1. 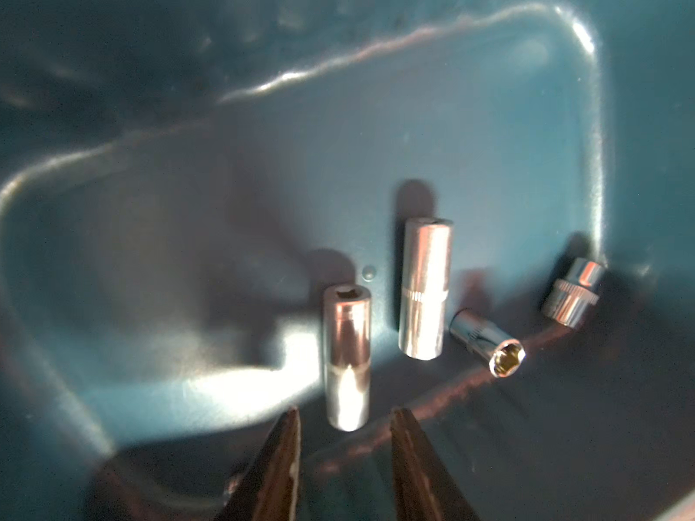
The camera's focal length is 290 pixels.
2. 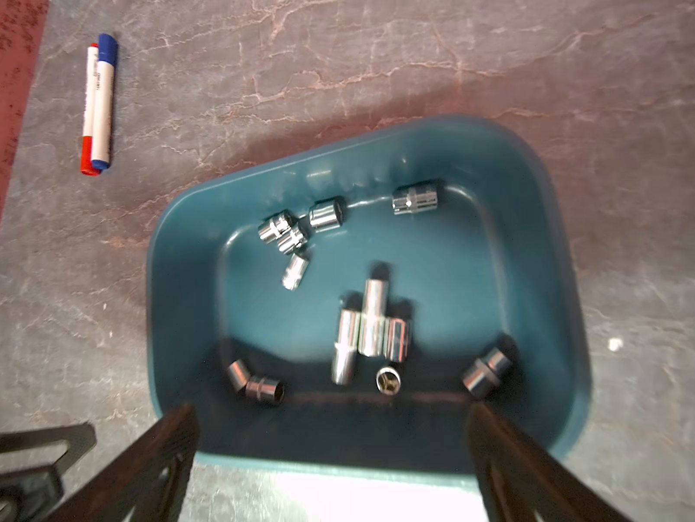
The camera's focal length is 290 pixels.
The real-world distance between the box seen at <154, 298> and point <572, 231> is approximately 10.8 in.
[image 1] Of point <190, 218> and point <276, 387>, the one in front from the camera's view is point <190, 218>.
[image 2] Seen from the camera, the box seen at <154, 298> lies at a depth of 7.7 in.
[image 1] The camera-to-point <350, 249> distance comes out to 4.2 in.
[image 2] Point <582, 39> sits 7.7 in from the camera.
